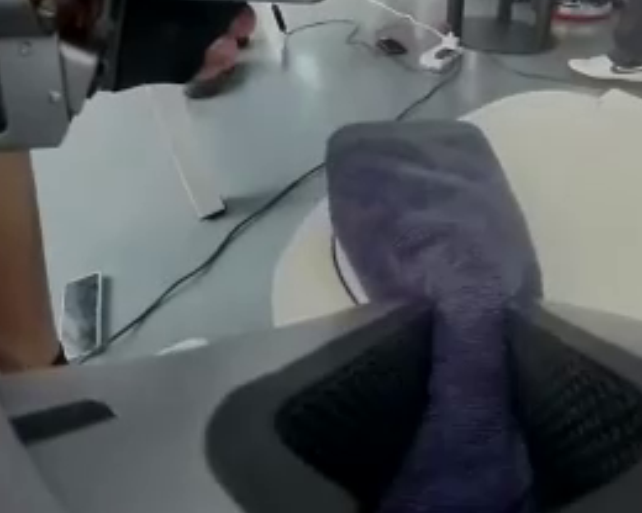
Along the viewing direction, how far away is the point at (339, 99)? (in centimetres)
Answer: 108.6 cm
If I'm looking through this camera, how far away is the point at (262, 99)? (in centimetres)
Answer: 114.7 cm
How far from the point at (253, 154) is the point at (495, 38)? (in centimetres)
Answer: 119.5 cm
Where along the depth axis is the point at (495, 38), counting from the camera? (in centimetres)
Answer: 130.9 cm
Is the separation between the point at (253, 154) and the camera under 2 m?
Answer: yep
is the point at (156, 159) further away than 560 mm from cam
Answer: yep
